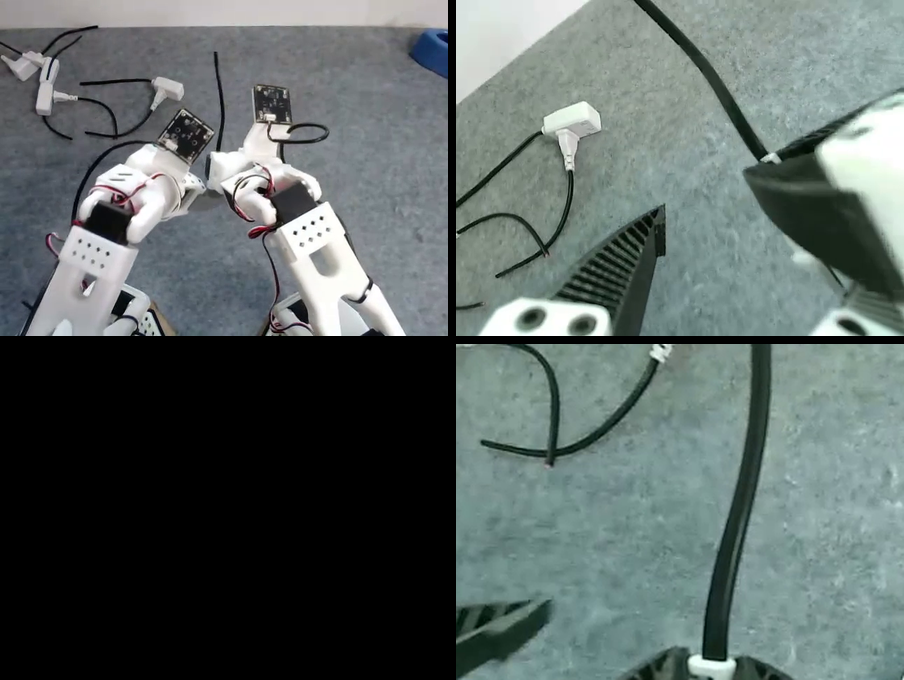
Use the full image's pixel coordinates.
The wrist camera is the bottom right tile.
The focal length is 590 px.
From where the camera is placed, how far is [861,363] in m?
0.27

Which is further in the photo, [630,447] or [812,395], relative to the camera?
[630,447]

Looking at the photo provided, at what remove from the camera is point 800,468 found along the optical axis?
0.27 metres

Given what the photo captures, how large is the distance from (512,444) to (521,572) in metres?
0.07

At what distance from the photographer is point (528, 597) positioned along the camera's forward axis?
0.30 meters

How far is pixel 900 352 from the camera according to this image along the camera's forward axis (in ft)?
0.87

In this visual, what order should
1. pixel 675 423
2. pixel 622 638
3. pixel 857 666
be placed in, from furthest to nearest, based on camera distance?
pixel 675 423 > pixel 622 638 > pixel 857 666

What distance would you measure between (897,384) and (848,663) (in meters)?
0.13

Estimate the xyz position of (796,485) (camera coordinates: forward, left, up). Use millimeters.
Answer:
(264, -52, 12)

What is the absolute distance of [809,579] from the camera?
0.812ft

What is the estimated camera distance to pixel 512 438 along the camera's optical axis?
1.124 feet

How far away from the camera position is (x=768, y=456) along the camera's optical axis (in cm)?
27.5

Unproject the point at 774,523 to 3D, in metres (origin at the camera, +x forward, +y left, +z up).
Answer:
(0.263, -0.042, -0.005)

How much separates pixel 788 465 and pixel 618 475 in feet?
0.29

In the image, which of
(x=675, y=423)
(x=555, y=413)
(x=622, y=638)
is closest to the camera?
(x=622, y=638)

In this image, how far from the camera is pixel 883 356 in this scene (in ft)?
0.88

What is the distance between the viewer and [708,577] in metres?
0.27

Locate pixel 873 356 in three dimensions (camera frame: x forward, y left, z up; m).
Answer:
(0.270, -0.088, 0.071)

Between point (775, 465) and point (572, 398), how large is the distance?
0.12 m

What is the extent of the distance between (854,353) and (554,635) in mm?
194

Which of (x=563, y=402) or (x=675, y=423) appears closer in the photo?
(x=675, y=423)

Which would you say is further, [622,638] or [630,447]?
[630,447]

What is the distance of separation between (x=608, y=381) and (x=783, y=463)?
0.367ft
